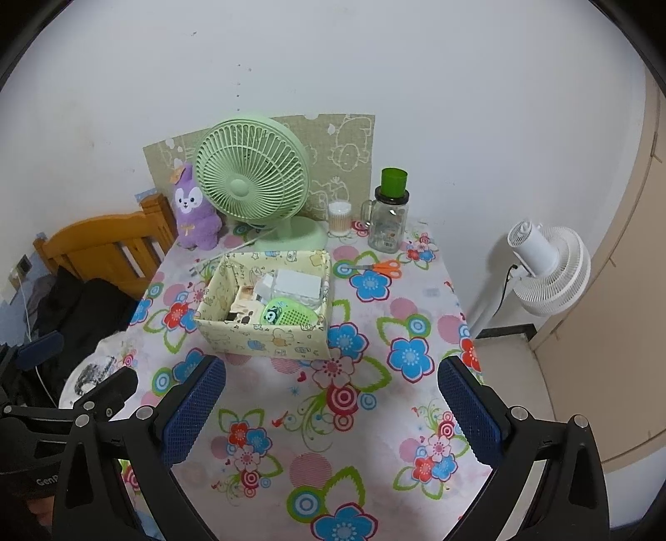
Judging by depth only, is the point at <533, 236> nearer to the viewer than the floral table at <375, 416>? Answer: No
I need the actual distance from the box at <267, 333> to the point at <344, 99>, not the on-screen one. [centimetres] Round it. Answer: ~49 cm
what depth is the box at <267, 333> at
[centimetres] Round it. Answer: ~34 cm
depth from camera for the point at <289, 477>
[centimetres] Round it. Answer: ~27 cm
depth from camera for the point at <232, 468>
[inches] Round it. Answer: ~11 in
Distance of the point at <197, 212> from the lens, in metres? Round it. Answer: ~0.54 m
